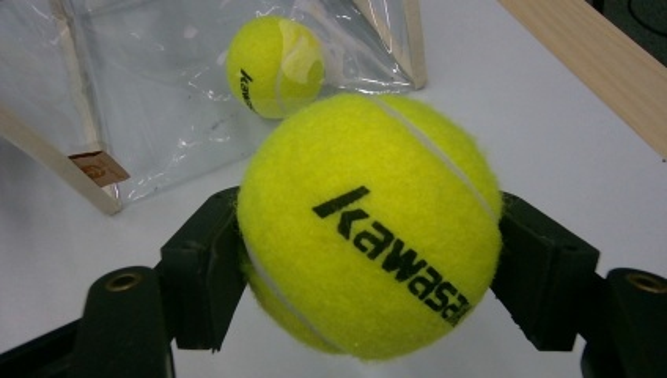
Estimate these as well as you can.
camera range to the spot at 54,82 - 277 mm
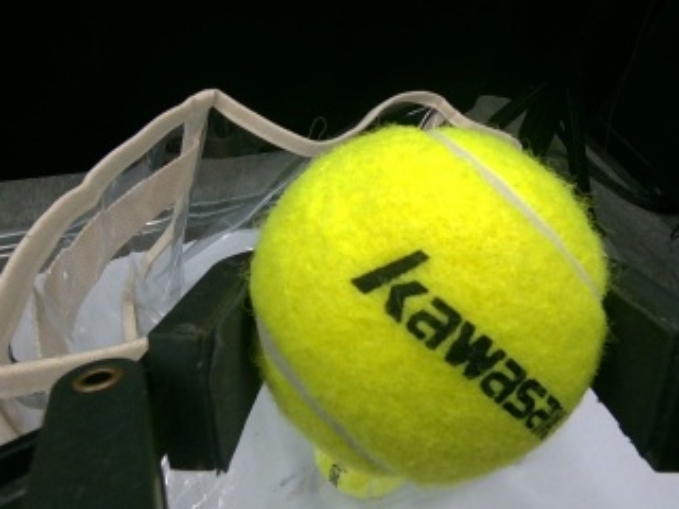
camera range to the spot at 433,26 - 1299 mm
